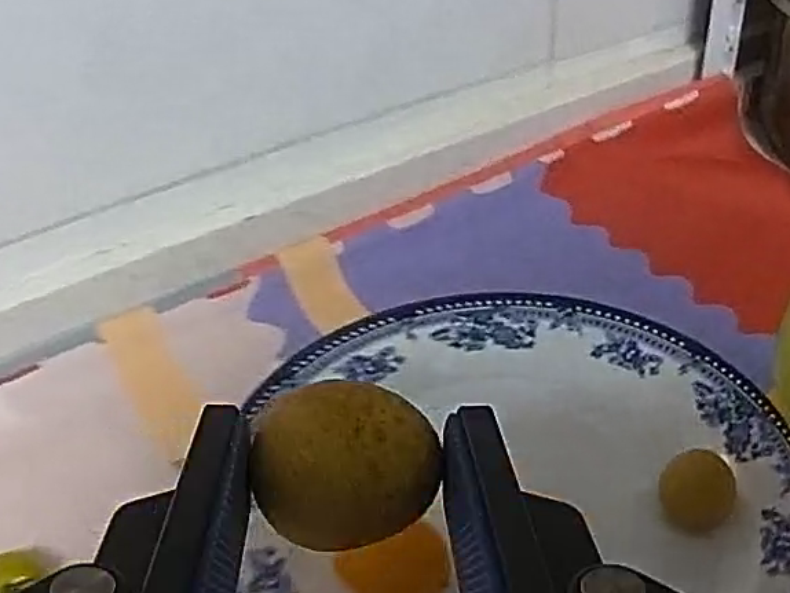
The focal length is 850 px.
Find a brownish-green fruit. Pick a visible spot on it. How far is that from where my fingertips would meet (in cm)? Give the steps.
Where the fingertips would meet: at (344, 436), depth ≈ 13.1 cm
Brownish-green fruit: at (343, 469), depth ≈ 10.8 cm
Forward = object depth - fingertip depth = 10.8 - 13.1 = -2.3 cm
Right of the fingertips ≈ 0.0 cm
Down from the fingertips ≈ -0.1 cm
Total distance = √(forward² + right² + down²) = √((-2.3)² + 0.0² + (-0.1)²) = 2.3 cm
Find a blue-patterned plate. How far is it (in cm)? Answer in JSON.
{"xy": [596, 395], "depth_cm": 31.9}
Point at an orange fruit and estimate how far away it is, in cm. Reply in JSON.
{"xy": [405, 568], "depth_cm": 24.0}
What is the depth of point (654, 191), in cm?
44.7
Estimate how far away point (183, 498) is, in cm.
9.3
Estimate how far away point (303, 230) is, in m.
0.389
